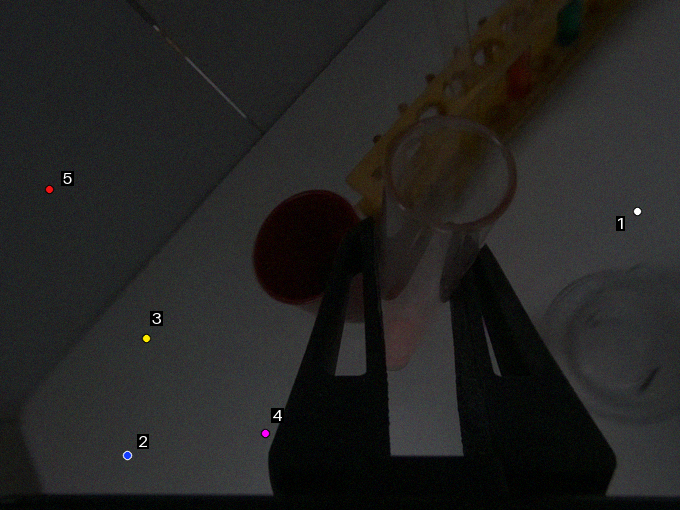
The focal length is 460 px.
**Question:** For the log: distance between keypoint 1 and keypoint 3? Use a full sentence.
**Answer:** Keypoint 1 and keypoint 3 are 448 mm apart.

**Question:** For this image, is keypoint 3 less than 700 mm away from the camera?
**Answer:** yes

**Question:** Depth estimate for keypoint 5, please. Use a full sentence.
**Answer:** From the lens, keypoint 5 is about 396 mm away.

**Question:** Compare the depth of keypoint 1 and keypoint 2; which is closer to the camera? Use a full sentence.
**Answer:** Between keypoint 1 and keypoint 2, the lens is nearest to keypoint 1.

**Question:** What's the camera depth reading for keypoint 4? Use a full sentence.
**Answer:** The range from the camera to keypoint 4 is 378 mm.

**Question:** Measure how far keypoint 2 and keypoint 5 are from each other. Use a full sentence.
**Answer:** Keypoint 2 and keypoint 5 are 245 mm apart.

